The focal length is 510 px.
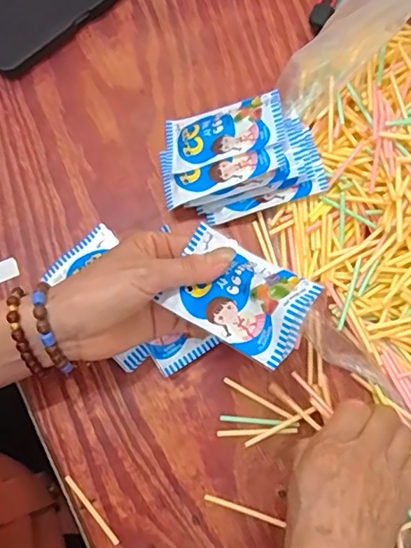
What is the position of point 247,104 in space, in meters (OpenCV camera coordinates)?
(0.037, -0.145, 0.442)

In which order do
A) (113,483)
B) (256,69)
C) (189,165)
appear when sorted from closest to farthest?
(113,483) → (189,165) → (256,69)

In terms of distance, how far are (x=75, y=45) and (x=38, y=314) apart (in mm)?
293

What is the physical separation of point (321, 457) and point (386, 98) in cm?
29.1

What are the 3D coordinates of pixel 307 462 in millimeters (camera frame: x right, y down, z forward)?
(69, 127, 335)

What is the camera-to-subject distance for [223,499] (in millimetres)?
383

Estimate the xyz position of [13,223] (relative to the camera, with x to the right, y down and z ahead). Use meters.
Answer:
(-0.165, -0.043, 0.448)

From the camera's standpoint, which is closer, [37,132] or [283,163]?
[283,163]

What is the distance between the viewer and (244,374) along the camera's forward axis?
1.336 ft

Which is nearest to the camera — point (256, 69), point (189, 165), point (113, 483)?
point (113, 483)

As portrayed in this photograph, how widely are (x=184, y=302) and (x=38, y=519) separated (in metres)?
0.232

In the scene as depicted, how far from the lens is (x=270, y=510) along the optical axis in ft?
1.246

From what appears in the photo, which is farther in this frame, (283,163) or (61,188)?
(61,188)

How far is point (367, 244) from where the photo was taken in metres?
0.412

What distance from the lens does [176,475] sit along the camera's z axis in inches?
15.36

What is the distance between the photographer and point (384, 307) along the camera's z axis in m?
0.402

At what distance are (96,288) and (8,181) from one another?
190 millimetres

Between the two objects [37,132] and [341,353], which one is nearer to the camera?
[341,353]

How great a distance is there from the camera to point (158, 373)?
1.346 ft

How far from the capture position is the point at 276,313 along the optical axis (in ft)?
1.005

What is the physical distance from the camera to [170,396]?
40.3cm

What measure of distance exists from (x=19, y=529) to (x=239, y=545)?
0.176m

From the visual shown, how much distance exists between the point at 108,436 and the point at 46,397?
5.9 cm
